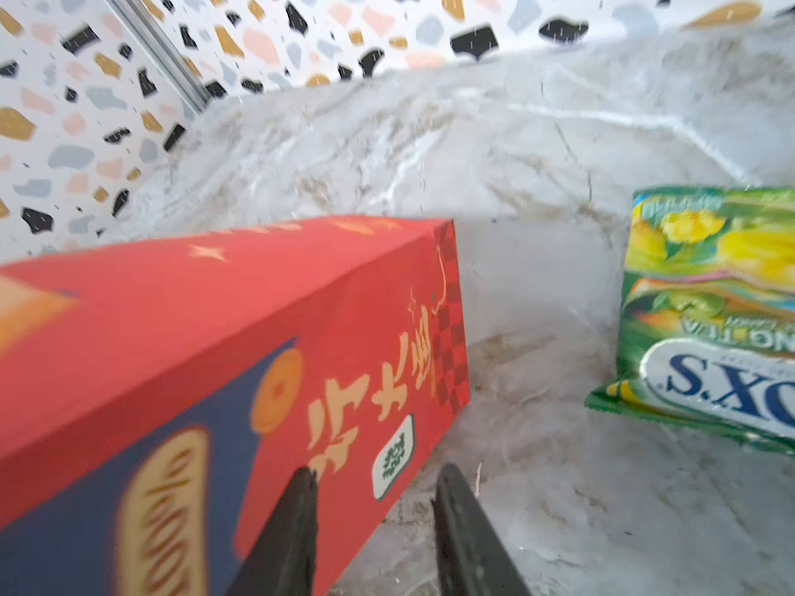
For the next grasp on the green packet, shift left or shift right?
Right
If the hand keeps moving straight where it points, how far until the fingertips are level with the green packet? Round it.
4 inches
